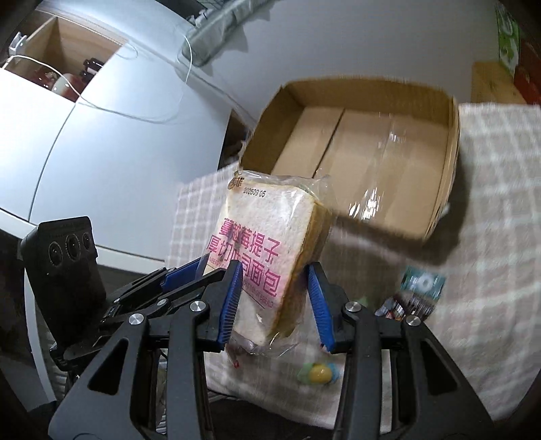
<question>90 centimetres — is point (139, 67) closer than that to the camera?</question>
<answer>yes</answer>
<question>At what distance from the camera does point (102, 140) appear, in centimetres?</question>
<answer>36.8 centimetres</answer>
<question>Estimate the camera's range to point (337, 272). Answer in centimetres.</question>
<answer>22.8 centimetres</answer>
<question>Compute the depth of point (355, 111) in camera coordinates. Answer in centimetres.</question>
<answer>26.3 centimetres</answer>
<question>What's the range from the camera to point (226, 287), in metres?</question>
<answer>0.091 metres</answer>
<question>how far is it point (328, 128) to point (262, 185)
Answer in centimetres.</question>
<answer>21.2 centimetres</answer>
